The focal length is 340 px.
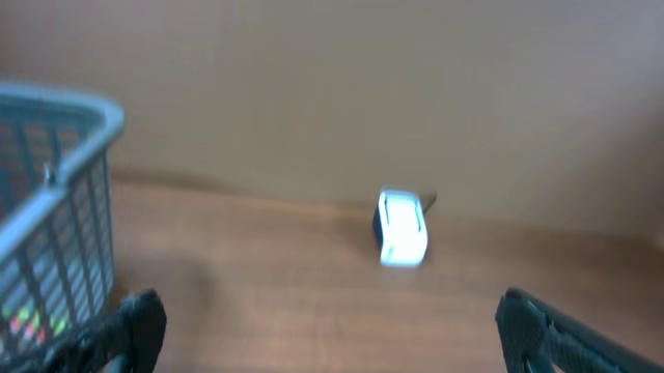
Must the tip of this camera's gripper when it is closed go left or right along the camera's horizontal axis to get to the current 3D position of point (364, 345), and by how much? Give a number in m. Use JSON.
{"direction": "right", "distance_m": 0.048}

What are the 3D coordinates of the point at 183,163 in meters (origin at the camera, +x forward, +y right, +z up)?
(0.709, -0.315, 0.051)

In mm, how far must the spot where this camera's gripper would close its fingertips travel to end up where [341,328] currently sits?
451

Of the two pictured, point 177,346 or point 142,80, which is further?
point 142,80

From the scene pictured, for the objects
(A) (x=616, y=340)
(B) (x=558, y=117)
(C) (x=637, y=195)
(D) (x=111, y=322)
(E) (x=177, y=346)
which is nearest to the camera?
(D) (x=111, y=322)

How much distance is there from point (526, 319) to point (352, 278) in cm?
52.8

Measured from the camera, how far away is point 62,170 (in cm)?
29.1

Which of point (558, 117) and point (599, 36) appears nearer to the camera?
point (599, 36)

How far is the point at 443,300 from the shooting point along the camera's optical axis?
0.587 m

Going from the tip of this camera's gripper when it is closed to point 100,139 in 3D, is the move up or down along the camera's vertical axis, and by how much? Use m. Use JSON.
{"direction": "up", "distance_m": 0.083}

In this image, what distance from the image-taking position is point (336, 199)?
77.8 centimetres

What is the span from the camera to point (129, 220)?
0.607m

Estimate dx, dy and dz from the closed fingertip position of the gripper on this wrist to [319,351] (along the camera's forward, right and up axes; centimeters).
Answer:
(37.8, -1.8, -19.9)

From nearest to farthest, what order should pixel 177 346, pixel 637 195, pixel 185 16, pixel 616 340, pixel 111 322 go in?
1. pixel 111 322
2. pixel 177 346
3. pixel 185 16
4. pixel 616 340
5. pixel 637 195

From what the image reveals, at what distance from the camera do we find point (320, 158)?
722mm

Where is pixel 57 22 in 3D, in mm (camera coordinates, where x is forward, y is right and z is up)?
(529, -436, 262)

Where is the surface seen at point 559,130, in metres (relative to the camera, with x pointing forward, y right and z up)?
(0.707, 0.481, 0.122)

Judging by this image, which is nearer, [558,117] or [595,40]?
[595,40]

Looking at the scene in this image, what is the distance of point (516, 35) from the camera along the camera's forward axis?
0.580m

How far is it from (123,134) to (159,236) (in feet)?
0.763

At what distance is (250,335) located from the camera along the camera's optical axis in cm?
47.5

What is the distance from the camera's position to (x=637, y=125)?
71.1 cm

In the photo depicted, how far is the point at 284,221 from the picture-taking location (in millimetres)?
680

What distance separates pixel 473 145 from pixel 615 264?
1.441ft

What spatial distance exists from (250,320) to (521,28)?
0.651m

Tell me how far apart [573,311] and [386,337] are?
0.385 m

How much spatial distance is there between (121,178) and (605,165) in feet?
3.507
